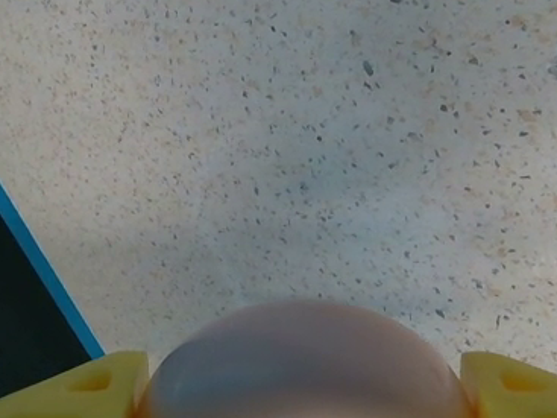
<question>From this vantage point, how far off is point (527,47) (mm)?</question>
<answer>161 mm</answer>
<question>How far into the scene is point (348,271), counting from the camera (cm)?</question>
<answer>26.5 cm</answer>
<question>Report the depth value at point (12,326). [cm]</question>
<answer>57.5 cm</answer>
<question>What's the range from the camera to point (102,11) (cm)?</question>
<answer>28.0 cm</answer>
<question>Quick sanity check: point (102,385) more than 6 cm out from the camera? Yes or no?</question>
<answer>Yes</answer>
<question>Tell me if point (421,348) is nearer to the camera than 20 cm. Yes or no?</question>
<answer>Yes</answer>
